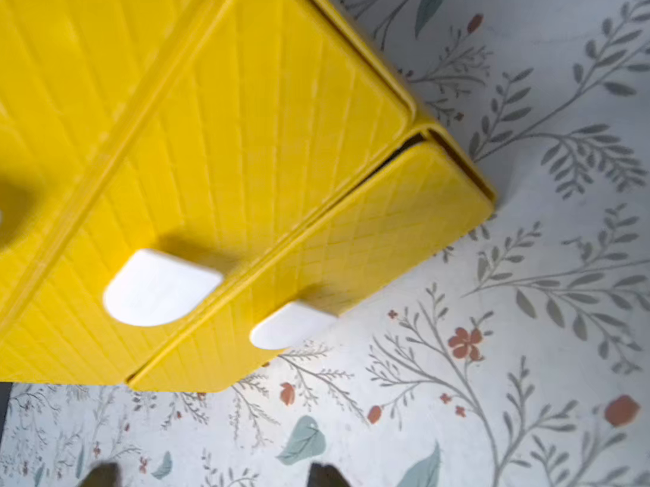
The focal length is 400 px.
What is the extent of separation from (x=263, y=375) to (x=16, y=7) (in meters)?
0.216

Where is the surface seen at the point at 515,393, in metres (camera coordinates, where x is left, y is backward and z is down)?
(-0.068, -0.174, 0.053)

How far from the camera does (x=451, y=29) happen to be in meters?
0.230

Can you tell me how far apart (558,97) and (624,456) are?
12.4cm

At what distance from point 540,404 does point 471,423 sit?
2.5 centimetres

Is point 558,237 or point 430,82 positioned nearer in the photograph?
point 558,237

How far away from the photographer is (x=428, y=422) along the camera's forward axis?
18.7cm

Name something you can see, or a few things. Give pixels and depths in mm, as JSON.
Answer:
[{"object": "bottom drawer", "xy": [345, 253], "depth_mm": 169}]

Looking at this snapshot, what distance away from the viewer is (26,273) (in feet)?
0.352

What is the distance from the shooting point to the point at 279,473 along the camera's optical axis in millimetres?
222

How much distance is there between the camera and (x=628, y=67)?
0.601 ft

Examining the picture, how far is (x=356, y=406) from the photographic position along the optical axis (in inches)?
8.10

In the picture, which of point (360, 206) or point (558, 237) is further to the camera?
point (558, 237)

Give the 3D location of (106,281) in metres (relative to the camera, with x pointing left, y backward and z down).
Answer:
(0.076, -0.126, 0.012)

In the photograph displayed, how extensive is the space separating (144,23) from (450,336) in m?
0.164

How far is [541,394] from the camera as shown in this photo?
0.557 feet

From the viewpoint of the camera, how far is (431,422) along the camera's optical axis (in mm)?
186

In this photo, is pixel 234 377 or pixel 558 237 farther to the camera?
pixel 234 377
